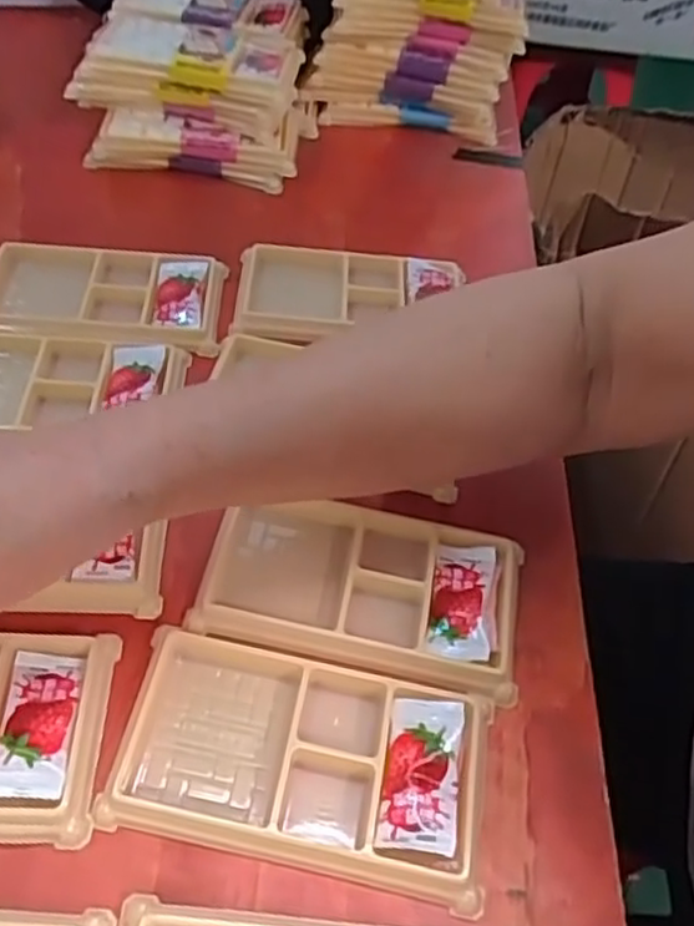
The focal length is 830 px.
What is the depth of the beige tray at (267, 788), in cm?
31.3
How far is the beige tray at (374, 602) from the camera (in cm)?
36.4
